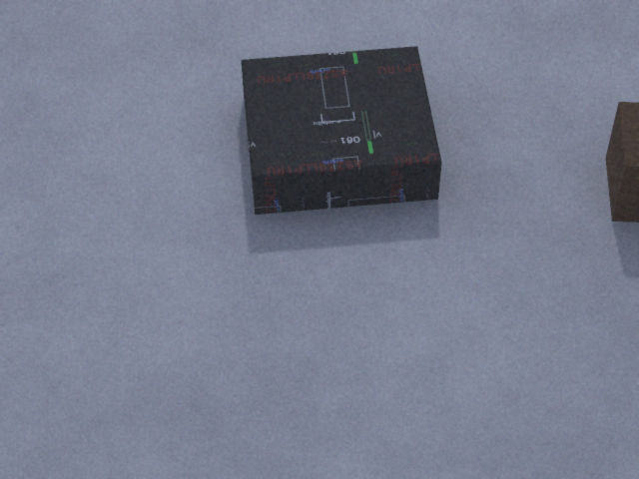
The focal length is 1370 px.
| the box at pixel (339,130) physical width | 0.085 meters |
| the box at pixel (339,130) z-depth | 0.626 meters |
